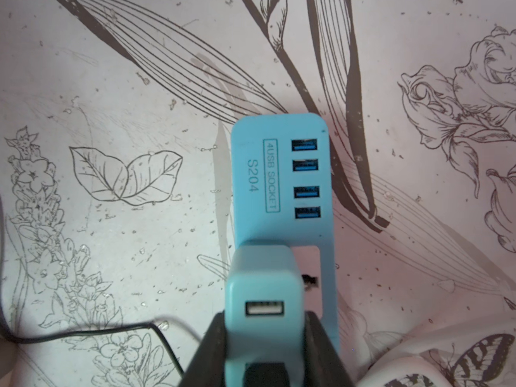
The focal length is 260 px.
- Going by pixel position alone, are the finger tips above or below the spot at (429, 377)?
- Above.
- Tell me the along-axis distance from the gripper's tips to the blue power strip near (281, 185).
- 5.1cm.
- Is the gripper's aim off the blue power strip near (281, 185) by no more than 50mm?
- Yes.
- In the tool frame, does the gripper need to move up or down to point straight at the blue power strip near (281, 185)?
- Up.
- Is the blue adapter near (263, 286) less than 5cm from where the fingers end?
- Yes.
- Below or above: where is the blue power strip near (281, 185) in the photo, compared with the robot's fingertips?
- Above.
